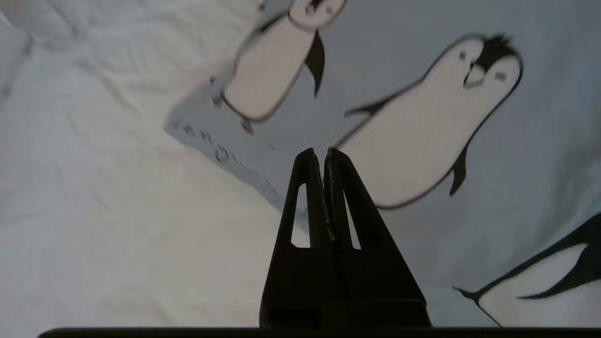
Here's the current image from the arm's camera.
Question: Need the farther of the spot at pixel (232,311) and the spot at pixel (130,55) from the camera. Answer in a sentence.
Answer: The spot at pixel (130,55), it's more distant.

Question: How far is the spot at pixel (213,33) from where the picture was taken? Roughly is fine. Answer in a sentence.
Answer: It's roughly 44 cm from the lens.

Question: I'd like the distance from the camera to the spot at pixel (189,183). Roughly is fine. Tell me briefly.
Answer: 41 cm or so.

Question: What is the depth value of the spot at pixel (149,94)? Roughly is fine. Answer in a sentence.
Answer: I'd say 46 cm.

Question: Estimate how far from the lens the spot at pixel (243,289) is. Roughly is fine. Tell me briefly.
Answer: Depth: 36 cm.

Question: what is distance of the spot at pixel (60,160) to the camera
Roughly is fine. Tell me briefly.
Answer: Roughly 50 cm from the viewpoint.

